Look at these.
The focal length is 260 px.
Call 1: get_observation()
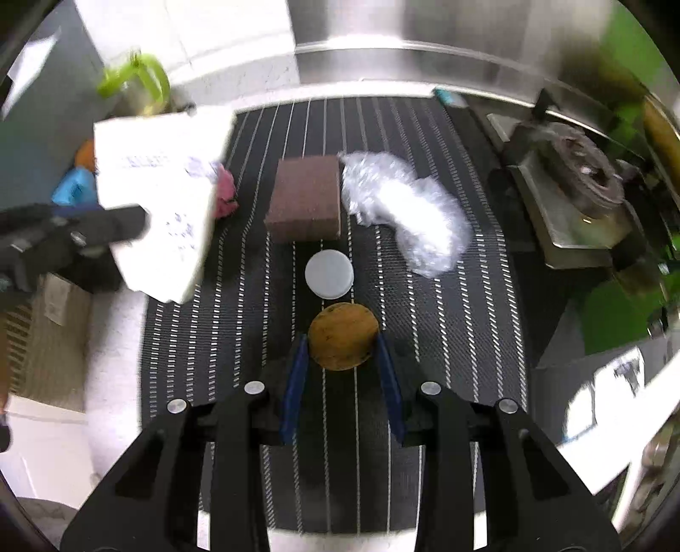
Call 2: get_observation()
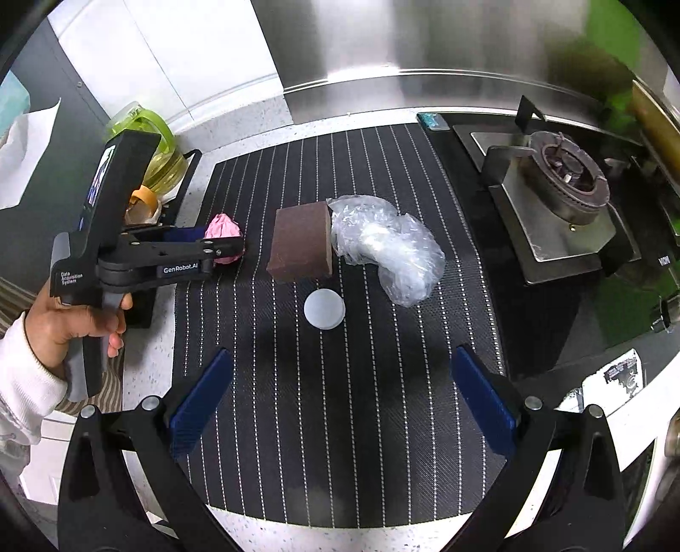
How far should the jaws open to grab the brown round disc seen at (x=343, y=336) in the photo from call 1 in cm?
3.4 centimeters
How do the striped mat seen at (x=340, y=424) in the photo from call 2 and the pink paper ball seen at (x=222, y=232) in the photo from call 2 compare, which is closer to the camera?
The striped mat
